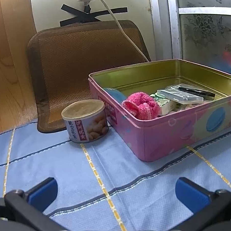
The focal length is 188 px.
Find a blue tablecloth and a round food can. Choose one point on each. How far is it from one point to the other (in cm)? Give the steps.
Blue tablecloth: at (64, 164), depth ≈ 31.0 cm
Round food can: at (85, 120), depth ≈ 33.3 cm
Gap across the image ≈ 8.2 cm
Depth gap = 33.3 - 31.0 = 2.3 cm
Straight-line distance = √(gap across the image² + depth gap²) = √(8.2² + 2.3²) = 8.5 cm
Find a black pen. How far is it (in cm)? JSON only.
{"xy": [195, 91], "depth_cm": 38.0}
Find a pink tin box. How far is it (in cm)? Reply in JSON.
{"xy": [185, 136], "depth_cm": 28.6}
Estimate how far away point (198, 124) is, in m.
0.285
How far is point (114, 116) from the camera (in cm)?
34.5
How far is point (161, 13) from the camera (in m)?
0.577
